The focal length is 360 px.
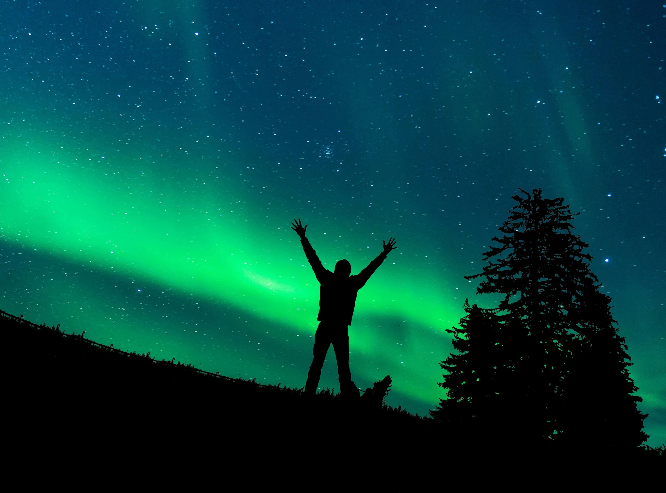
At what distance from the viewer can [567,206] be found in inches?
730

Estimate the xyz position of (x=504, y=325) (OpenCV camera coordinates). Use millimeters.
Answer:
(8083, 3712, 16984)

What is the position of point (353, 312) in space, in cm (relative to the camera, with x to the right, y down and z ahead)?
(34, 114, 619)

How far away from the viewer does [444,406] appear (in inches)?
1032

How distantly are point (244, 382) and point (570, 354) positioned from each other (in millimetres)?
15215

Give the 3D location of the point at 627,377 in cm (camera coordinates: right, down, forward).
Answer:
(1694, 754, 2075)

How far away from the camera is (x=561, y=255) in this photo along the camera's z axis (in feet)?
58.1

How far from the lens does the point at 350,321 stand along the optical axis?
6188 millimetres

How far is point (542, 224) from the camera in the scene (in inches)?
738

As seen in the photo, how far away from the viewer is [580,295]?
1692 centimetres

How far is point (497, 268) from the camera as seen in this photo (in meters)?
18.5

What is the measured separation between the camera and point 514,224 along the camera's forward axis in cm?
1911

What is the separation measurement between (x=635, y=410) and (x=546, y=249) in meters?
11.7

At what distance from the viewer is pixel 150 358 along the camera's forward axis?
638 centimetres
